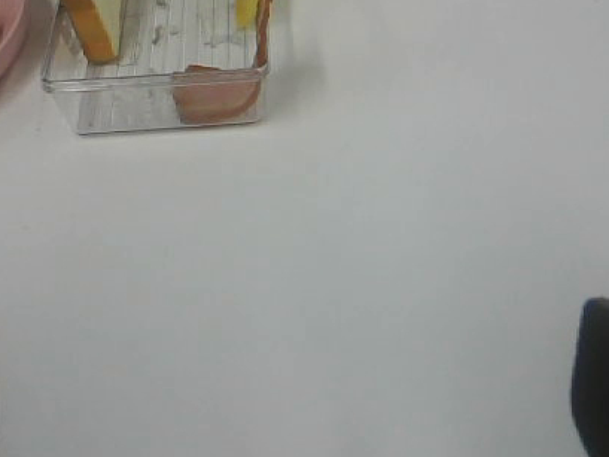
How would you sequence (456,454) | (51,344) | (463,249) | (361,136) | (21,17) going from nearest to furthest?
(456,454) → (51,344) → (463,249) → (361,136) → (21,17)

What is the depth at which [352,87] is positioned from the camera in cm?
46.9

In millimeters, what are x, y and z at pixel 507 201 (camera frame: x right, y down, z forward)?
(110, -15, 414)

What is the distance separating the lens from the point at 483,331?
0.37 m

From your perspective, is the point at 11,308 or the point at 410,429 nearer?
the point at 410,429

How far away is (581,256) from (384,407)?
13.3 centimetres

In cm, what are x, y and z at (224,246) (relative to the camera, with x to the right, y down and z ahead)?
(-4.3, 1.0, 40.0)

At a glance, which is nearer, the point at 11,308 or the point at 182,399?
the point at 182,399

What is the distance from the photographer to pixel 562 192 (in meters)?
0.42

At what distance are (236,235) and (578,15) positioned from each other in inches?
11.14

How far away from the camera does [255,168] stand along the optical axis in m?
0.43

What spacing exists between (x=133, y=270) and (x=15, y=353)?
0.07 meters

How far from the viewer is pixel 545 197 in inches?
16.36

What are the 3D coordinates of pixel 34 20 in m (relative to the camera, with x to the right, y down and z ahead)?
(-0.193, -0.149, 0.517)

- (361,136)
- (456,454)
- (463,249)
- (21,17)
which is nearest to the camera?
(456,454)

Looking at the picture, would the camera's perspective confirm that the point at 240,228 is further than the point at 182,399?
Yes

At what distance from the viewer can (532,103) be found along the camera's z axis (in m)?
0.46

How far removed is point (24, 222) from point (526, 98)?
12.04 inches

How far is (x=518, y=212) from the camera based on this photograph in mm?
410

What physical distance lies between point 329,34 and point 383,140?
102 mm

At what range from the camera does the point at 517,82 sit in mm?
468

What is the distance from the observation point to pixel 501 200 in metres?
0.41

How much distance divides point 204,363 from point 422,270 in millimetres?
120
